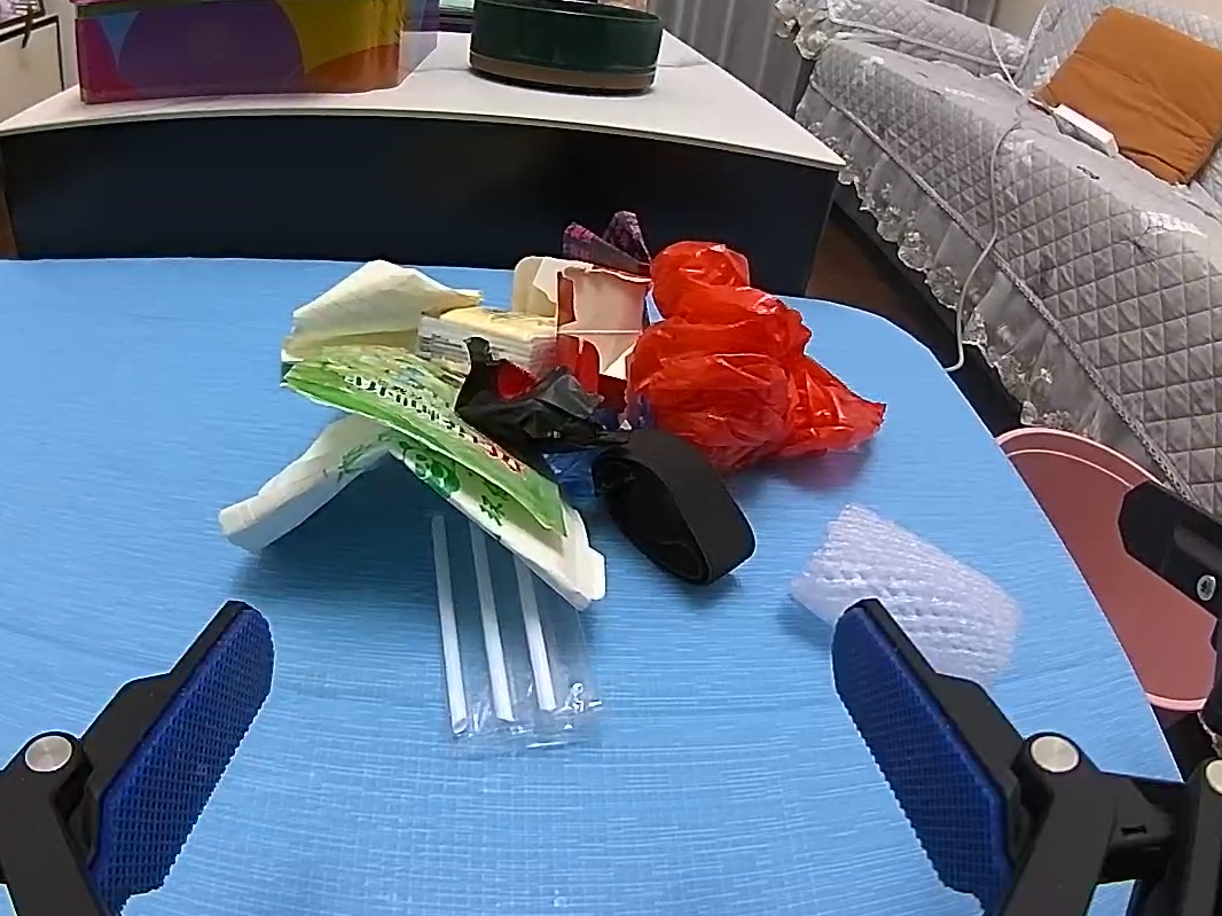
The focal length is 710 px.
the red plastic bag located at (728, 372), width
Answer in centimeters. Round it. Roughly 7 cm.
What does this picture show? A gripper's open jaws face a pile of wrappers, bags and other odds and ends on a blue surface, with furniture behind it.
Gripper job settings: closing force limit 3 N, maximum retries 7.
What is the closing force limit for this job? 3 N
Need depth of the dark round tin located at (568, 39) from the camera. Answer in centimeters. Round it. Roughly 43 cm.
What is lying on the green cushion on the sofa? The cushion on the sofa is orange-brown, not green, and a small white object lies against it.
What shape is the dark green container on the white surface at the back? Round, like a short cylinder
Depth estimate for the colourful tin box located at (247, 39), please. Answer in centimeters. Round it. Roughly 37 cm.
